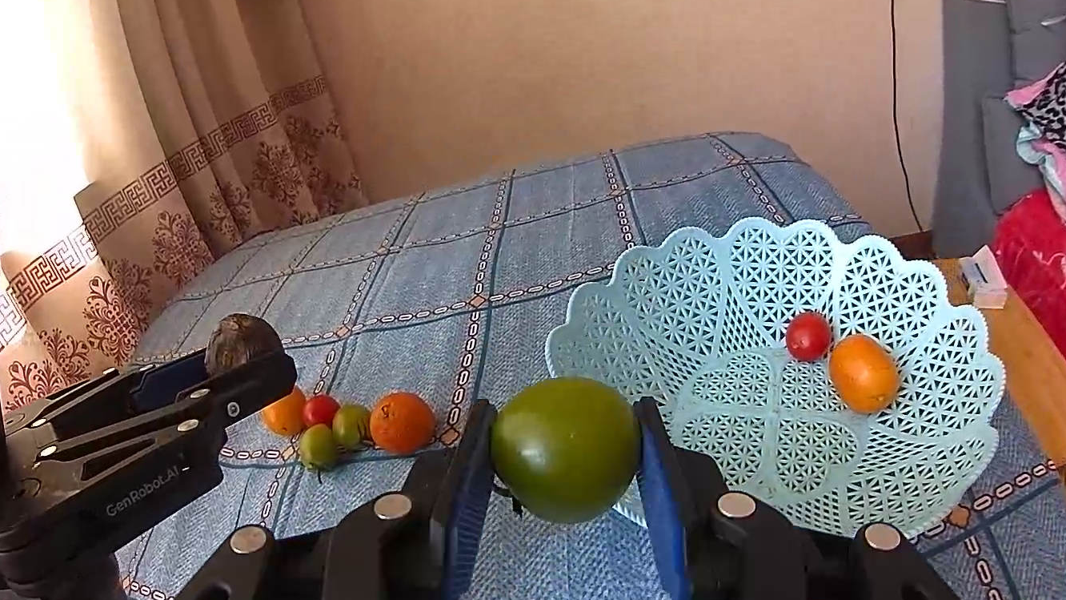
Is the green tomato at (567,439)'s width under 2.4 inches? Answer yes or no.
Yes
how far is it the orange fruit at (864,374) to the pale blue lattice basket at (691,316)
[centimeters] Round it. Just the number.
11
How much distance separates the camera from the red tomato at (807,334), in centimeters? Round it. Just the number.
25
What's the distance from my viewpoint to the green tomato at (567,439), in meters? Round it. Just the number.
0.10
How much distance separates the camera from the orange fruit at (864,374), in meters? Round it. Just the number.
0.20
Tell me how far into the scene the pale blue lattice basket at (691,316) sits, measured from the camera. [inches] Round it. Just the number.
11
